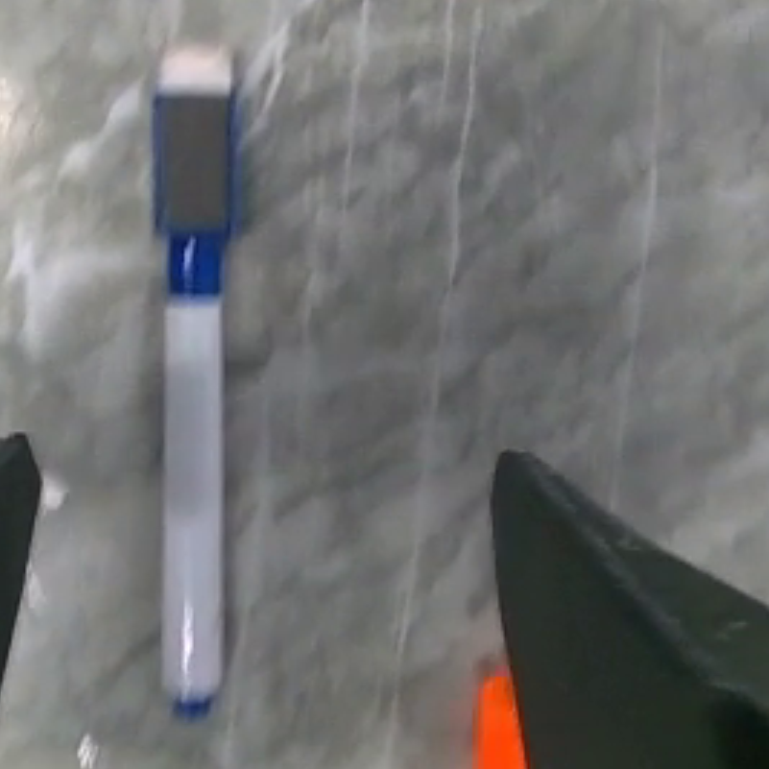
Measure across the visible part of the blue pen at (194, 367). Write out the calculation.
Real size ≈ 11.1 cm
Edge pixels: (194, 47), (194, 718)
Apparent size = 718 - 47 = 671 px
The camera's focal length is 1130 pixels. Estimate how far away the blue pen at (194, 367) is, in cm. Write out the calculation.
Depth = focal length · real size / apparent size = 1130 · 11.1 / 671 = 18.7 cm
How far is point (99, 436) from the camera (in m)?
0.190
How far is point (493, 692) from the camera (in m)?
0.200
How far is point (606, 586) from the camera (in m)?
0.095
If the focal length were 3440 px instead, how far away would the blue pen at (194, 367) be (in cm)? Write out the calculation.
Depth = focal length · real size / apparent size = 3440 · 11.1 / 671 = 56.9 cm
